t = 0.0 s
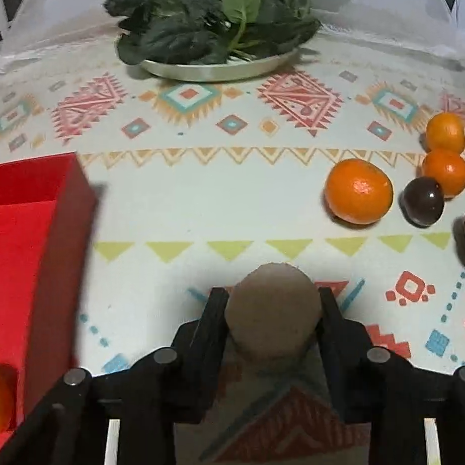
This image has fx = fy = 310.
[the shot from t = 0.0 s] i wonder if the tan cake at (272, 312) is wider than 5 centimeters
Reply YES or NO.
NO.
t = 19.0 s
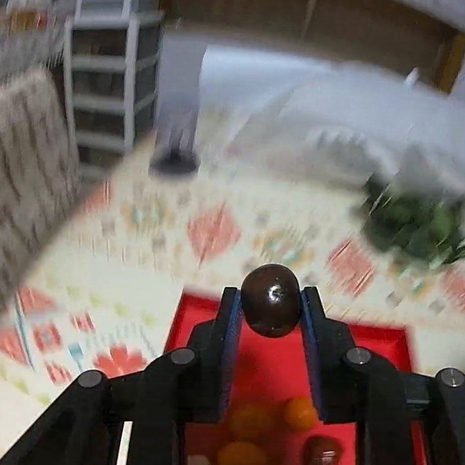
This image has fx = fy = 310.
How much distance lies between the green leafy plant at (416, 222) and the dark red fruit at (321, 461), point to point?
32.9 centimeters.
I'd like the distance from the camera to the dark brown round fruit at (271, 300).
10.8 centimeters.
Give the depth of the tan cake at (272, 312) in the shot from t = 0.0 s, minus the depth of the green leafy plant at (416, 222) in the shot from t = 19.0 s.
-29.9 centimeters.
